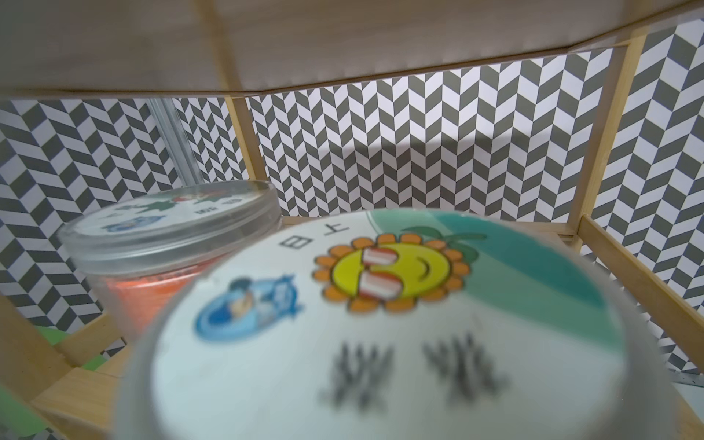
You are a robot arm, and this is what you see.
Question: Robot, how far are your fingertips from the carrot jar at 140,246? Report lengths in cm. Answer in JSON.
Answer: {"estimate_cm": 9.7}

